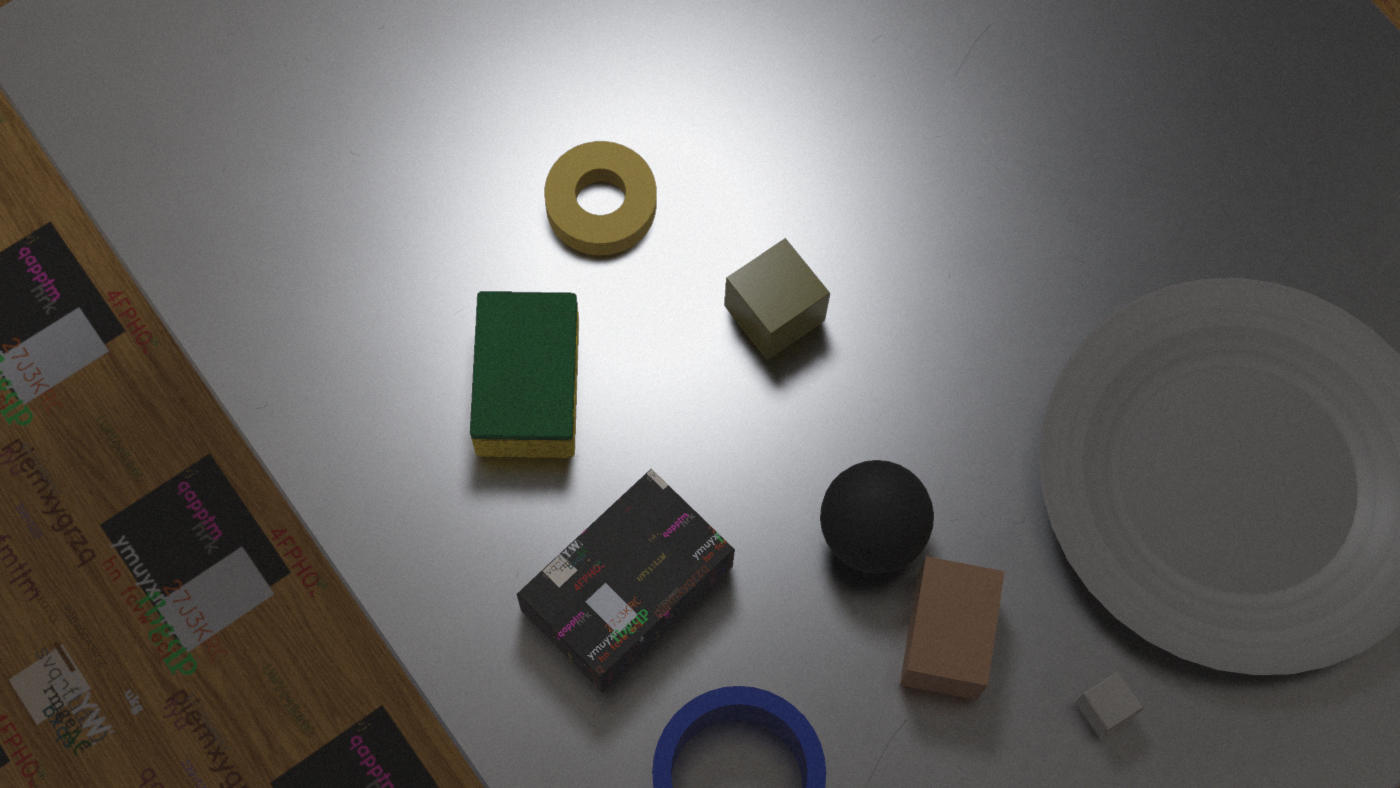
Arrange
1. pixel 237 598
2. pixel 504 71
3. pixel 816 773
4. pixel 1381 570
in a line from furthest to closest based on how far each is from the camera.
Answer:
pixel 237 598
pixel 504 71
pixel 1381 570
pixel 816 773

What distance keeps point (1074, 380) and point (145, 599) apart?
3.326ft

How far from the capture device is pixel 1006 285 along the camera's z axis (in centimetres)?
129.5

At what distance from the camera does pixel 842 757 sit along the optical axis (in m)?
1.192

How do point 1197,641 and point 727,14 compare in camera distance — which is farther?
point 727,14

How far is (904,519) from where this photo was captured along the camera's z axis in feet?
3.858

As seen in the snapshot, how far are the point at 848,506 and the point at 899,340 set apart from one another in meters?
0.146

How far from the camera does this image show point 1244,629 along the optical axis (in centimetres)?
120.9

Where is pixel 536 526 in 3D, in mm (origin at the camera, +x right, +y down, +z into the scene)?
(-98, 80, 1236)

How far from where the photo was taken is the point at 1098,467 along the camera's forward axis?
1245 mm

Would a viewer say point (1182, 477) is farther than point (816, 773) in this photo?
Yes

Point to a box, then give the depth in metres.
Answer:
[626, 579], 1.184 metres

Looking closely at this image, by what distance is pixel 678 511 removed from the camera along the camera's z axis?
1.198 meters

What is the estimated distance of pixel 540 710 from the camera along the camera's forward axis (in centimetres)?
119.8

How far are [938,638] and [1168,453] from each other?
199 mm

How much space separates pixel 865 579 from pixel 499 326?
0.876 feet

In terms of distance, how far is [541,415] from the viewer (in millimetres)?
1217

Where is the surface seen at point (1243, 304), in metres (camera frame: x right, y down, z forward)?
(0.337, -0.056, 1.274)

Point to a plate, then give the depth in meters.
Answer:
(1232,475), 1.250 meters
